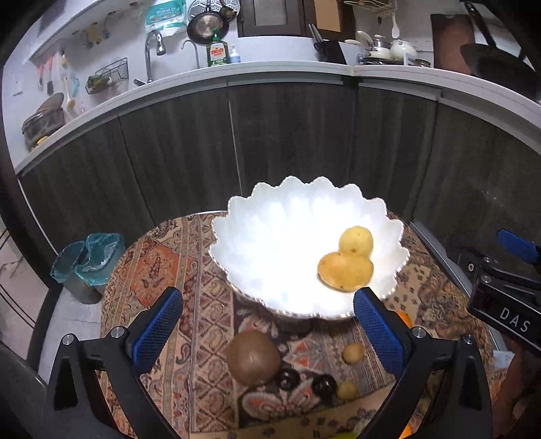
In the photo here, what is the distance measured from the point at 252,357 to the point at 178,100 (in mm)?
704

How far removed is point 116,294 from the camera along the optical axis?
271mm

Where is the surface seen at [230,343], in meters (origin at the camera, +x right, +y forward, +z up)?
(-0.039, 0.190, -0.118)

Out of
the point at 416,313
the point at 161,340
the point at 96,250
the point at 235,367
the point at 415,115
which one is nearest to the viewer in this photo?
the point at 161,340

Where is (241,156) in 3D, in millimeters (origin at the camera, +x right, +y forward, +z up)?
(-94, 698, 257)

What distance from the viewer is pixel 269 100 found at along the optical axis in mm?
587

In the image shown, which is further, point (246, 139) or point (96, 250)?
point (96, 250)

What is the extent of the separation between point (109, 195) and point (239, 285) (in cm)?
80.0

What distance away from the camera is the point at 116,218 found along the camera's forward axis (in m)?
0.75

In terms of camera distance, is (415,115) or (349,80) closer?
(415,115)

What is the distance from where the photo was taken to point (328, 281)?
0.871 feet

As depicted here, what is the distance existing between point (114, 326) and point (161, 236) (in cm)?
20.9

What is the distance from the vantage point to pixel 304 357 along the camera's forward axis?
8.08 inches

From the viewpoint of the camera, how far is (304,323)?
9.43 inches

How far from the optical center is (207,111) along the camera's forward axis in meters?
0.58

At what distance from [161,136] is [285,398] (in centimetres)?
76.1

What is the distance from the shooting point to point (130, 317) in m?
0.24
